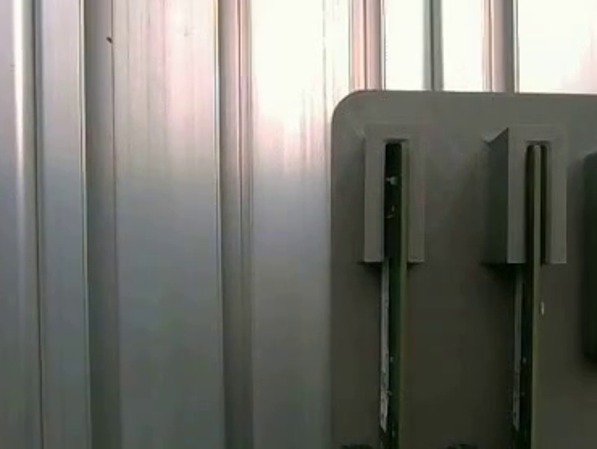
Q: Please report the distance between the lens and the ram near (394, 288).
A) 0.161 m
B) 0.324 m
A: A)
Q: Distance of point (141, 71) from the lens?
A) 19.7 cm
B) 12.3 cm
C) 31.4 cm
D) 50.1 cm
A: A)
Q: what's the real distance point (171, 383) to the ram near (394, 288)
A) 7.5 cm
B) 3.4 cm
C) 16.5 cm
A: A)
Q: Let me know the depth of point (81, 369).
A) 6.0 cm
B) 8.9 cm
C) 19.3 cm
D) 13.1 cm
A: C)
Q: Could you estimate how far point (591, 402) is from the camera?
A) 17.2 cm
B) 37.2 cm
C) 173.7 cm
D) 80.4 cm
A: A)
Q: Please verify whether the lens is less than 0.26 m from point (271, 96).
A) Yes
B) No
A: A)
